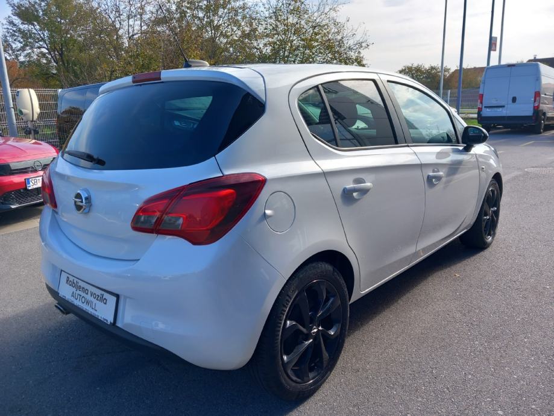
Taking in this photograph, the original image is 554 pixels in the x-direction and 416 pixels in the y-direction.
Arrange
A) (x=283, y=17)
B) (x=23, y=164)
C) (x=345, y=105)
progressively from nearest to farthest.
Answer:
1. (x=345, y=105)
2. (x=23, y=164)
3. (x=283, y=17)

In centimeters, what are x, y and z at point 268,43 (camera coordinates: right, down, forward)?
(-31, -596, 1730)

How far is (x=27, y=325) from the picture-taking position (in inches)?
132

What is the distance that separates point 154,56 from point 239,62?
10.8 ft

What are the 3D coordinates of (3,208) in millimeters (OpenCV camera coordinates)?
(-3370, 11, 5883)

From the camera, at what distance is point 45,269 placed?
108 inches

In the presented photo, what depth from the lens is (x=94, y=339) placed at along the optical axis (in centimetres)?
315

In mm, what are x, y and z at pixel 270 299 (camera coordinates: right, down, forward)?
(-30, 416, 2158)

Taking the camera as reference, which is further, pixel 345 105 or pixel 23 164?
pixel 23 164

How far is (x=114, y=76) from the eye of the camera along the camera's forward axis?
1608 cm

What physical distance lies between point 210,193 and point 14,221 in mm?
5349

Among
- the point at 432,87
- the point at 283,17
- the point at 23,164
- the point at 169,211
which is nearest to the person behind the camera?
the point at 169,211

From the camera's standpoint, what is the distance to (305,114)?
2520 mm

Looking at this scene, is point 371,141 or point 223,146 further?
point 371,141

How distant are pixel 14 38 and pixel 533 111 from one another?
32.2 metres

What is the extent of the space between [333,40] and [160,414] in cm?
1728

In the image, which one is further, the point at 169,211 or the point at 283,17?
the point at 283,17

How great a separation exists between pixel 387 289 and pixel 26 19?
35.8m

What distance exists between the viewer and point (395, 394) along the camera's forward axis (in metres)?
2.53

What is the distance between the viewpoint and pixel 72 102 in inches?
354

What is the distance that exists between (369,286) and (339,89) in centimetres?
122

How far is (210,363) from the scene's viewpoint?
2.12 m

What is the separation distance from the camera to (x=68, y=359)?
293cm
